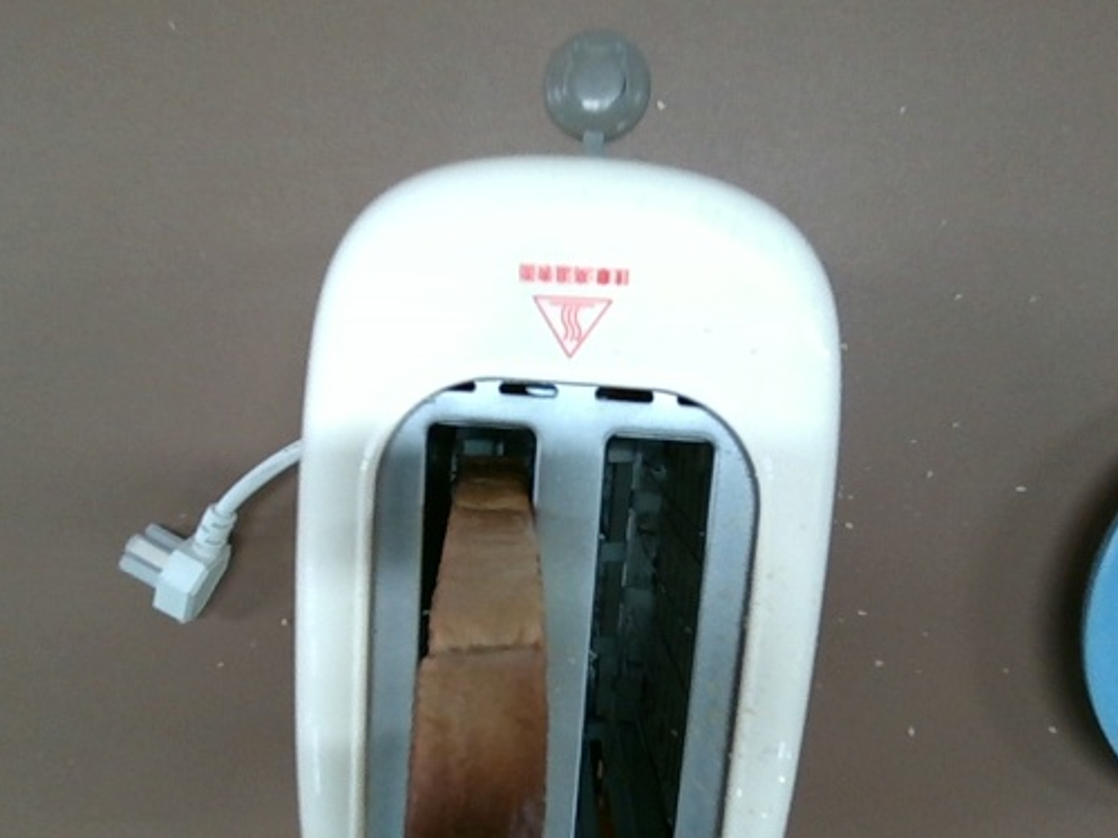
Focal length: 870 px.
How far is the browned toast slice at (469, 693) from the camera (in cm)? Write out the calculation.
Physical size ≈ 1.8 cm
Edges: (416, 690), (543, 698)
Apparent size = √((543 - 416)² + (698 - 690)²) = 127 px
Depth = focal length · physical size / apparent size = 870 · 1.8 / 127 = 12.3 cm
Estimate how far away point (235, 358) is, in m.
0.353
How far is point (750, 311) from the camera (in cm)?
19.1
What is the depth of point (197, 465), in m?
0.362
